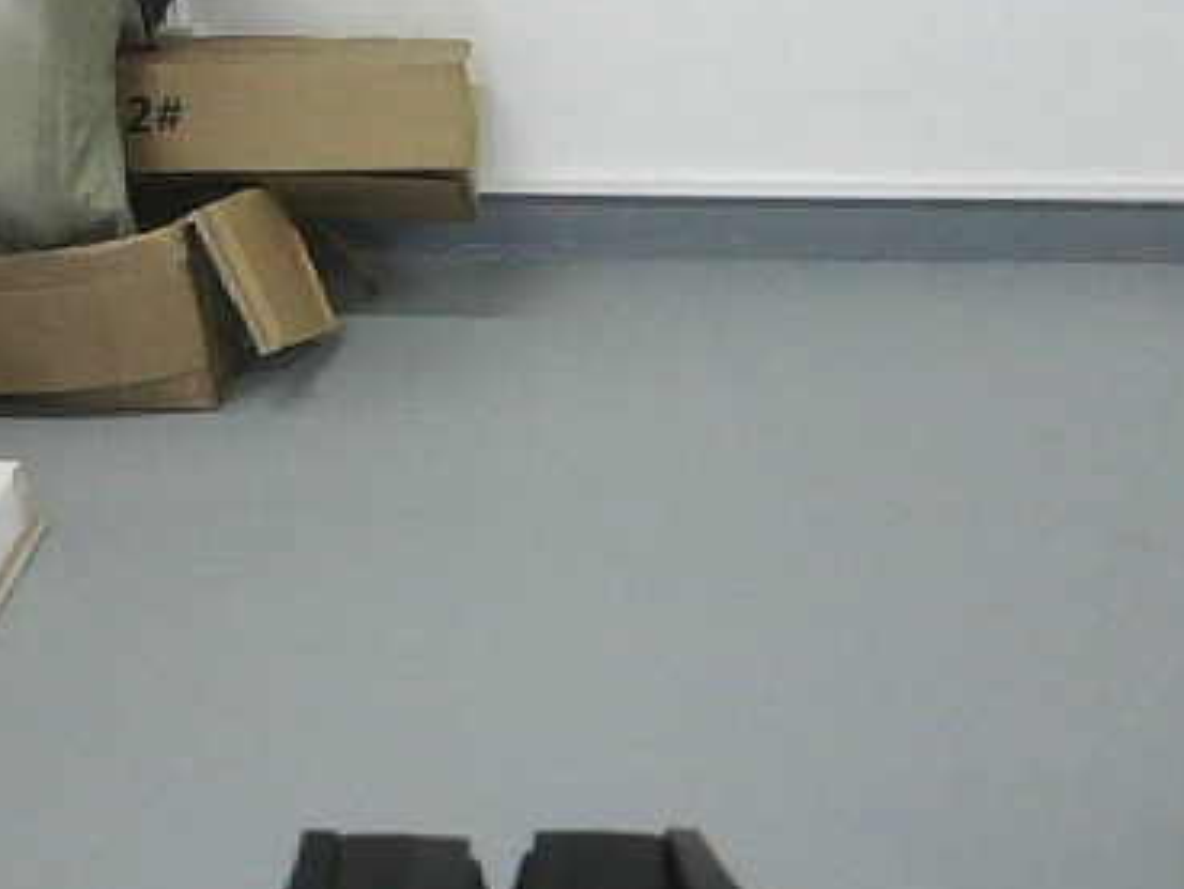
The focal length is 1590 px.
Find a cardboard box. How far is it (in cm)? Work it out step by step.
Position in the image: (354, 126)
Edges: (298, 40), (298, 210)
Size in the image = 210 - 40 = 170 px
Real size ~ 24.5 cm
Distance from the camera = focal length * real size / size in the image = 1590 * 24.5 / 170 = 229.1 cm
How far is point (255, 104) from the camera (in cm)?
220.1
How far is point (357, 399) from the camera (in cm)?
216.2
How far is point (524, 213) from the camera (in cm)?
253.3
